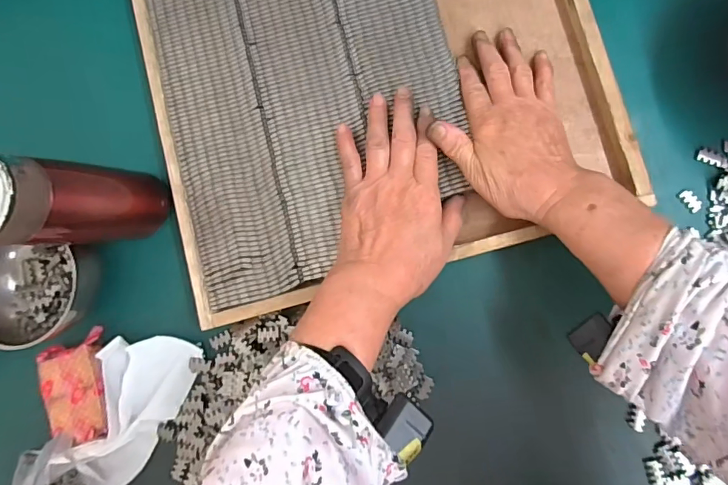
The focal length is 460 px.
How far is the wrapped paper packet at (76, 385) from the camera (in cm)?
41.6
